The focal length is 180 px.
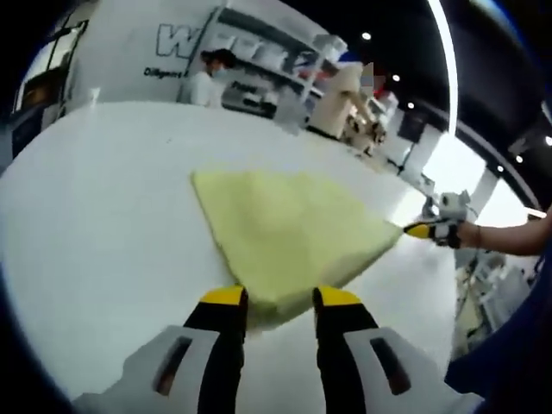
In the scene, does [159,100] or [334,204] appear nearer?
[334,204]

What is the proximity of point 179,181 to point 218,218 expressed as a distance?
9.0cm

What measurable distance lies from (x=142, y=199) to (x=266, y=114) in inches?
88.03

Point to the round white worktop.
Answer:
(95,198)

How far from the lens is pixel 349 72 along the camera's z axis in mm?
1095

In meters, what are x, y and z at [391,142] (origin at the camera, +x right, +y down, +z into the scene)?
(3.321, -1.948, 4.550)

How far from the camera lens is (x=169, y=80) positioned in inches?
63.08

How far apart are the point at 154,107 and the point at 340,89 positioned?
1257mm

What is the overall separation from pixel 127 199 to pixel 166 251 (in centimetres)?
9.2

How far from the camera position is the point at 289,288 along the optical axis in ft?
0.500

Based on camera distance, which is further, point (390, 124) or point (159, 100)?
point (390, 124)

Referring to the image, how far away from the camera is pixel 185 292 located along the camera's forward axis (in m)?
0.116

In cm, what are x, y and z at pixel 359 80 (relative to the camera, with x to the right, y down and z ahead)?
(62.9, -101.4, 111.0)

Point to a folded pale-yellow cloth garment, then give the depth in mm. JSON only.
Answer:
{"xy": [289, 233], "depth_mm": 218}

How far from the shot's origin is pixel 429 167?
4099mm

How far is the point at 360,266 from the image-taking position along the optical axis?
217 mm

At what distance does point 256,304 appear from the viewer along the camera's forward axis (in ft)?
0.420

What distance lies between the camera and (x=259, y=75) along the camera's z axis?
2.254 m

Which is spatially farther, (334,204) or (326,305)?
(334,204)
